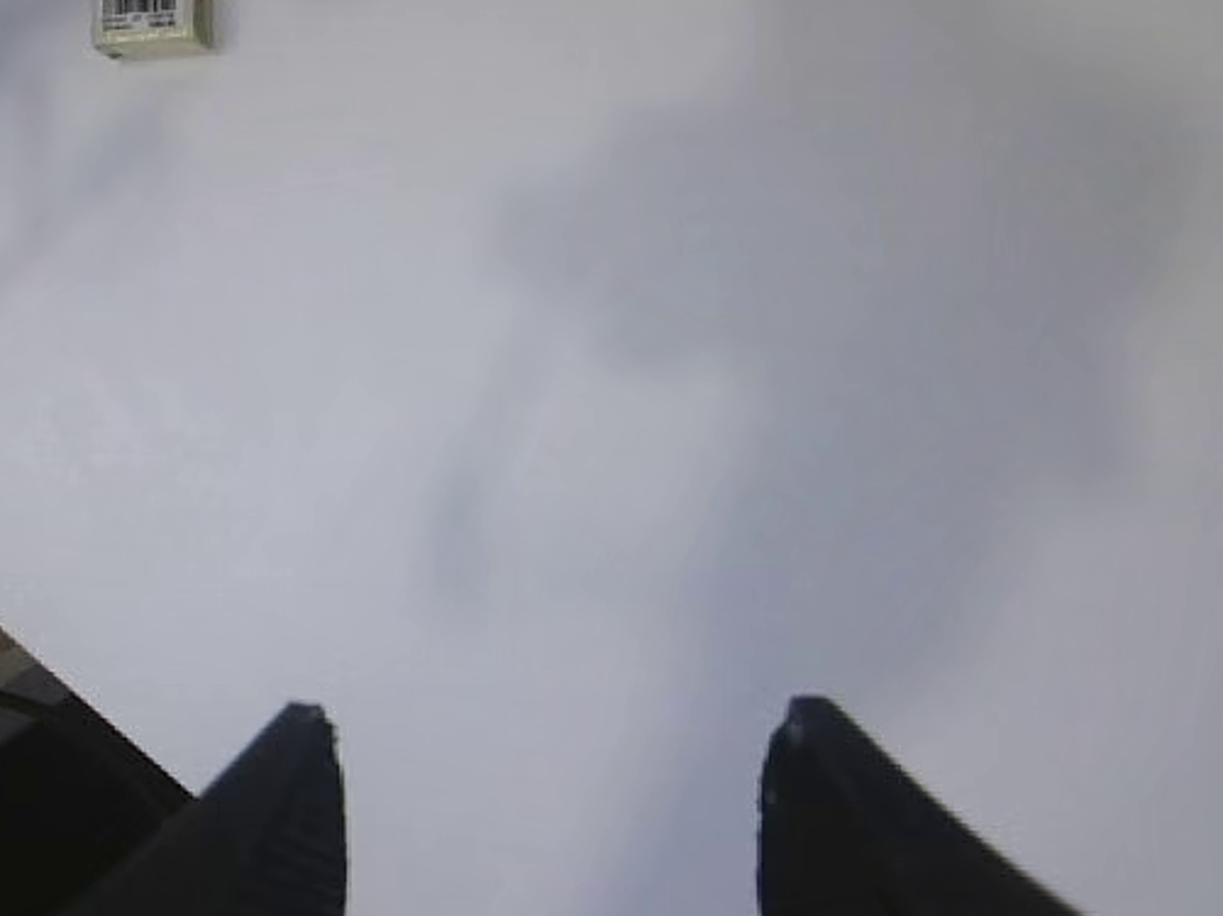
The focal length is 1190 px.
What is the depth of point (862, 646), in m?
0.315
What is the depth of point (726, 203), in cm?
32.6
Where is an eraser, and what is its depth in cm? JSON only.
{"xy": [152, 8], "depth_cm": 34.7}
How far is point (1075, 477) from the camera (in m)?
0.307
